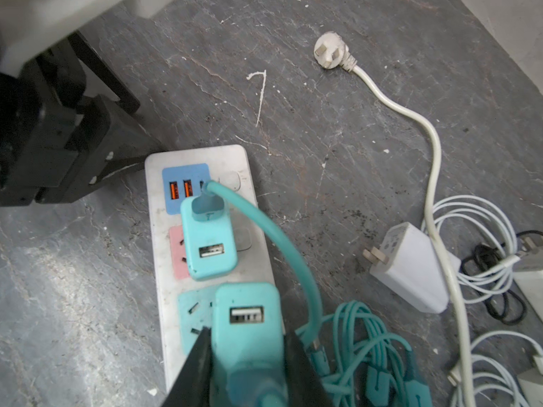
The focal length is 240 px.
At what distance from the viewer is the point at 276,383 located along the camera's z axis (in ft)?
0.243

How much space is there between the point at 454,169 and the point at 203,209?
0.956 ft

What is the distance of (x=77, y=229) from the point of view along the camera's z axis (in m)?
0.167

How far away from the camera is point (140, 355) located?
0.156 metres

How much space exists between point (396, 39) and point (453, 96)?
101 millimetres

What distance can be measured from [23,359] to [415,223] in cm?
33.2

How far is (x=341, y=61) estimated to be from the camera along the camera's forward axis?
278 millimetres

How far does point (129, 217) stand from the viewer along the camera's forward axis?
0.180 metres

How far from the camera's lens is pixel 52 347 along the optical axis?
144mm

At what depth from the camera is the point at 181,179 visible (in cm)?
16.9

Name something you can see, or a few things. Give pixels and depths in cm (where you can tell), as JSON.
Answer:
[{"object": "teal plug", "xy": [244, 304], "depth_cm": 8.3}, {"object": "teal cable coil", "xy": [366, 345]}, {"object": "white three-pin plug", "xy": [331, 55], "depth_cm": 26.4}, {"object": "white power strip", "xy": [162, 287], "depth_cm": 14.6}]

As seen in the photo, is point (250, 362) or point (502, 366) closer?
point (250, 362)

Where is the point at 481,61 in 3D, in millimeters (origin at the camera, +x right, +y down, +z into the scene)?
(291, -186, 362)

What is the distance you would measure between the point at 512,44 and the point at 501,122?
161mm

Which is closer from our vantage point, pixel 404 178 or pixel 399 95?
pixel 404 178

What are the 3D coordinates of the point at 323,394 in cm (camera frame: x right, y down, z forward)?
(1.3, 4.7, 6.3)

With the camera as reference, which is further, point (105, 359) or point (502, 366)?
point (502, 366)

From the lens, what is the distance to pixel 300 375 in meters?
0.070
